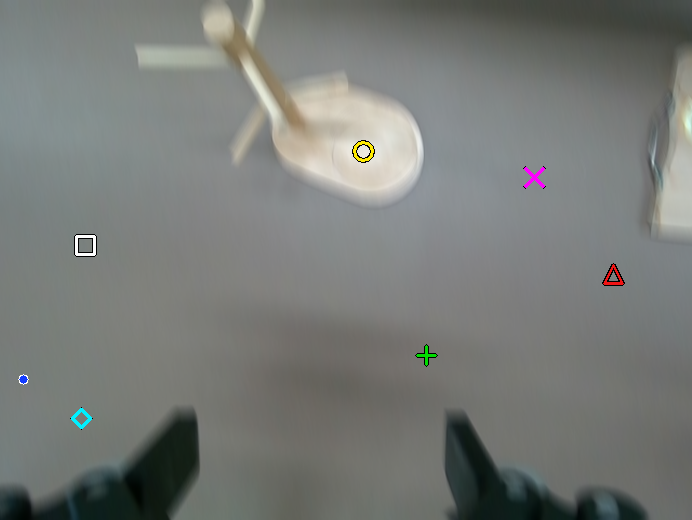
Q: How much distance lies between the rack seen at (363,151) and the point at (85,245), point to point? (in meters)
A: 0.446 m
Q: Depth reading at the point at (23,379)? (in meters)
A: 0.661 m
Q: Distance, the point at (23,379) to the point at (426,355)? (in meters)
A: 0.635 m
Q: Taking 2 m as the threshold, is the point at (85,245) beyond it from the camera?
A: No
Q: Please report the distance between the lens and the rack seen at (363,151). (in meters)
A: 0.589 m
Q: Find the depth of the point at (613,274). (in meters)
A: 0.583 m
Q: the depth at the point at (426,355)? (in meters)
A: 0.611 m
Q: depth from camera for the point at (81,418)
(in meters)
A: 0.658 m
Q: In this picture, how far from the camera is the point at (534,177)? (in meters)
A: 0.582 m
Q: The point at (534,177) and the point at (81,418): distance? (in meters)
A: 0.778 m
